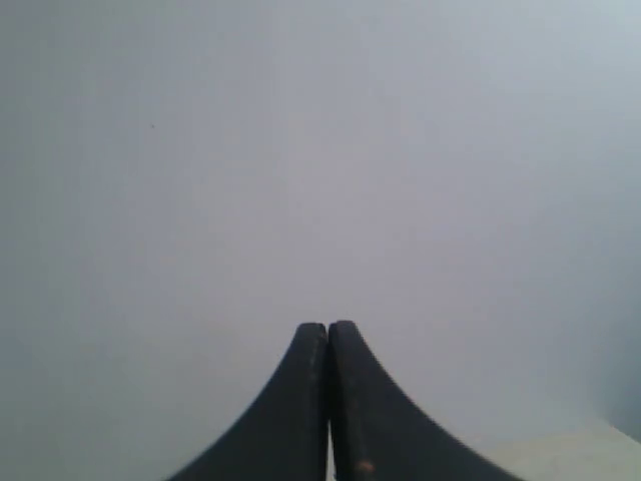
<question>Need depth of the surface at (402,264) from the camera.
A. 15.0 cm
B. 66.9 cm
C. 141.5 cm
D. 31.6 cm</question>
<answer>B</answer>
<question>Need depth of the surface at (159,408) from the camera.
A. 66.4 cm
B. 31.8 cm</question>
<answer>A</answer>
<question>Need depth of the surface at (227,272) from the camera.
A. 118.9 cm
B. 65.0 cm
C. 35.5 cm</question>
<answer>B</answer>
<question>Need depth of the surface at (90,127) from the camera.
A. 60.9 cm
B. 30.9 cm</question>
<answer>A</answer>
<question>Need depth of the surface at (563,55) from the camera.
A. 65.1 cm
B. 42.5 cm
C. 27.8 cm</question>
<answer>A</answer>
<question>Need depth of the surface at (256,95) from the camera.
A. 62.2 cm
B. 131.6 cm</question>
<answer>A</answer>
